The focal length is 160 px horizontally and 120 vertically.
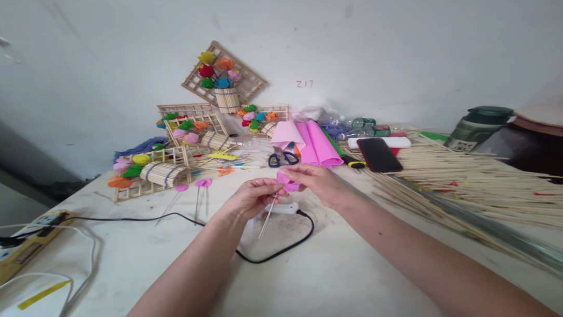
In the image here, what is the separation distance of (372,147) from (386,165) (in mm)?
91

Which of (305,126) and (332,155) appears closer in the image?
(332,155)

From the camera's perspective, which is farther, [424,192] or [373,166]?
[373,166]

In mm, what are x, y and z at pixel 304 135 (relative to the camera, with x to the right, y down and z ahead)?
(82, -108, 573)

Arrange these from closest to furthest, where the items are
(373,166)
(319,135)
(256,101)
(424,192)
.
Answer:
(424,192) < (373,166) < (319,135) < (256,101)

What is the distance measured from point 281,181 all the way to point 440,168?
0.442 meters

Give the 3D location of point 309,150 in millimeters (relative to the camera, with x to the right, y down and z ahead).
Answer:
(89, -36, 518)

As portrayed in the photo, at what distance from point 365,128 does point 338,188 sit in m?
0.504

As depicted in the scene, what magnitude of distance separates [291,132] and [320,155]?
14.3cm

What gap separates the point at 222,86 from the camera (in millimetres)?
520

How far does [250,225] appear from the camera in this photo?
1.081 feet

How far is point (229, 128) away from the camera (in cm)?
71.9

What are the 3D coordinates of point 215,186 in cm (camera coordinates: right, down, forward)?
(-18.3, 10.3, 44.5)

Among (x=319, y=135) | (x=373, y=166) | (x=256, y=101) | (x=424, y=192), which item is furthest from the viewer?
(x=256, y=101)

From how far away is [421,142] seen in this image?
599 mm

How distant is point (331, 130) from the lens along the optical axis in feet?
2.052

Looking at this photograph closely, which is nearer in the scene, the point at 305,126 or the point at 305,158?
the point at 305,158

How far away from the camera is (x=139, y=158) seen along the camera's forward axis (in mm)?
467

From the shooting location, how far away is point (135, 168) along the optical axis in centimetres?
42.5

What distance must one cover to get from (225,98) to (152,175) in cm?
40.4

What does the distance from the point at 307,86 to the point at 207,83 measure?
1.192ft

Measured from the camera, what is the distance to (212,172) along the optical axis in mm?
498

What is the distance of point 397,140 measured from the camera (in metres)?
0.533
